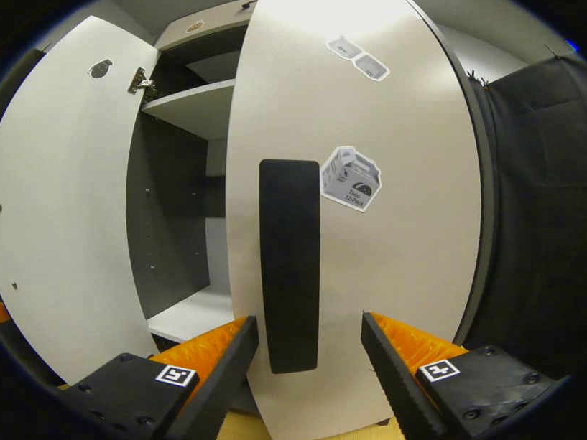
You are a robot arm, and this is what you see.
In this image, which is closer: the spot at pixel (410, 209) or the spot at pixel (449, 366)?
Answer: The spot at pixel (449, 366) is in front.
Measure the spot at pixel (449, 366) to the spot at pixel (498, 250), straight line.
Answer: It's about 41.4 in.
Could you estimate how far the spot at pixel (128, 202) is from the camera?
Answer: The camera is 12.3 in from the spot at pixel (128, 202).
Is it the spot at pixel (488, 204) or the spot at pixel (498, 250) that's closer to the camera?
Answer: That's the spot at pixel (488, 204).
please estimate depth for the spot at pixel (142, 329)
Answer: Looks like 11.8 in.
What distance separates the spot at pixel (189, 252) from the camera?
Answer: That's 19.9 in.
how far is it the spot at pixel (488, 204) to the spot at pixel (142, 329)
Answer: Approximately 21.6 in.
